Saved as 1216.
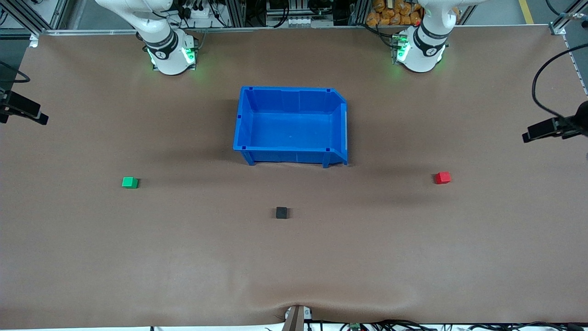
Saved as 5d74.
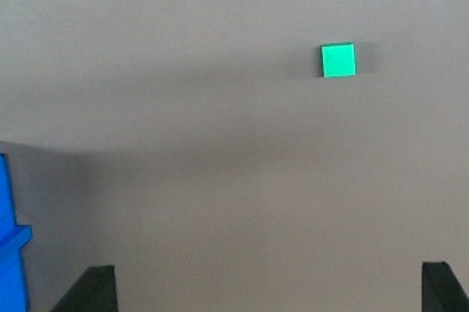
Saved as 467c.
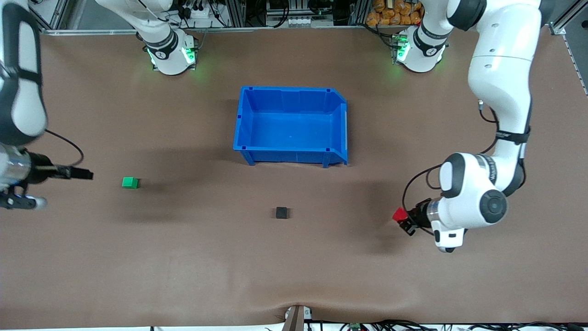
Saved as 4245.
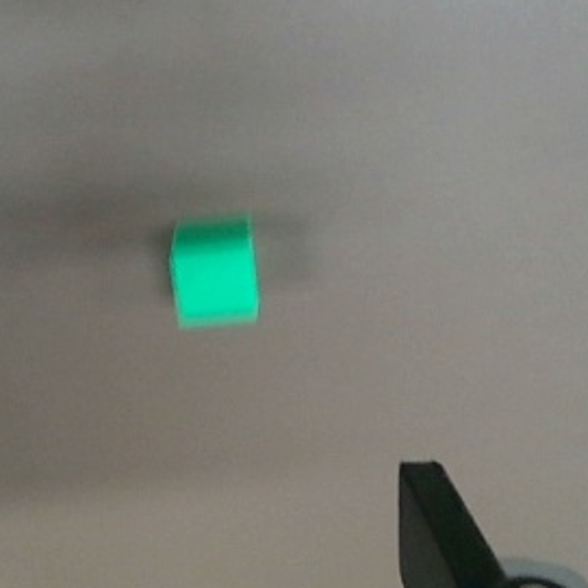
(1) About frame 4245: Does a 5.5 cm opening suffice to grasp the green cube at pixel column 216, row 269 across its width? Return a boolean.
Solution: True
